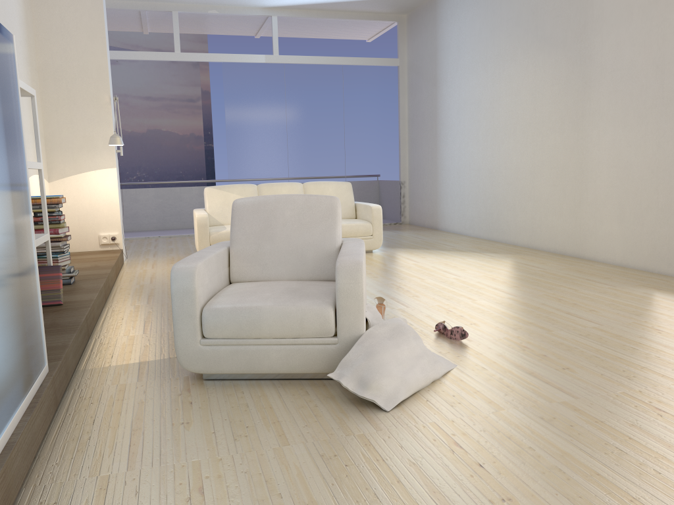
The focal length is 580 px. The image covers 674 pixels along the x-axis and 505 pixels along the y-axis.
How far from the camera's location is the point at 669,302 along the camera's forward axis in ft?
13.5

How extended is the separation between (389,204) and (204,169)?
759cm

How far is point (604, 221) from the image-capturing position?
18.9 feet

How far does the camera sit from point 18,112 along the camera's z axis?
2314 mm

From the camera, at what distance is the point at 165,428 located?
2302 millimetres

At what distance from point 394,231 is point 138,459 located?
7545mm

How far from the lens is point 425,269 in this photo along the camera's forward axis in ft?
18.7

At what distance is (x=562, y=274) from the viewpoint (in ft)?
17.3

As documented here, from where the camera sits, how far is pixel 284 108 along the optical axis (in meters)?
9.61

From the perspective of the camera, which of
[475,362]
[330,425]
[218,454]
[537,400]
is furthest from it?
[475,362]

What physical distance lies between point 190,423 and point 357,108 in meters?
8.30

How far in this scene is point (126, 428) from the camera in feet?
7.59

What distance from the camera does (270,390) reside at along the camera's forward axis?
8.77ft

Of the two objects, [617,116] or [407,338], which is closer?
[407,338]

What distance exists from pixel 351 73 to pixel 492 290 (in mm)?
6227

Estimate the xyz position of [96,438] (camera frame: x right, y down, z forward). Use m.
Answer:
(-0.92, 0.71, 2.23)

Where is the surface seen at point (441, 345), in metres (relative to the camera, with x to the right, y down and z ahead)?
(0.59, 0.52, 3.27)

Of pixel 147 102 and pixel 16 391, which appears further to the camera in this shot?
pixel 147 102

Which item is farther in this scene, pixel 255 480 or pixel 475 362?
pixel 475 362

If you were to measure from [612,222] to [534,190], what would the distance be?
1.30 metres

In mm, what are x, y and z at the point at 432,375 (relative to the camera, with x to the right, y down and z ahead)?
(440, 568, 2701)

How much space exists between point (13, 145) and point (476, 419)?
207cm

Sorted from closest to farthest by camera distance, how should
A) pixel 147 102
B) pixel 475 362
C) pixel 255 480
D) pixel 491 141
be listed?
1. pixel 255 480
2. pixel 475 362
3. pixel 491 141
4. pixel 147 102
